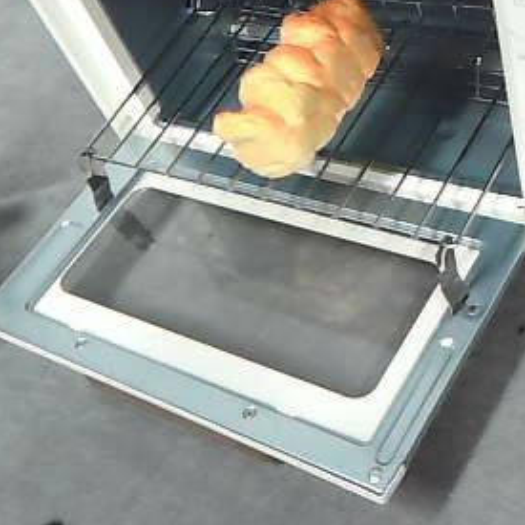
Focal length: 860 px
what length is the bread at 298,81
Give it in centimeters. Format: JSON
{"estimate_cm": 10.7}
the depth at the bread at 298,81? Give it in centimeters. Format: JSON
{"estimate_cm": 42.6}
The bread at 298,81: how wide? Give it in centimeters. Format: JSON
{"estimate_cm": 5.0}
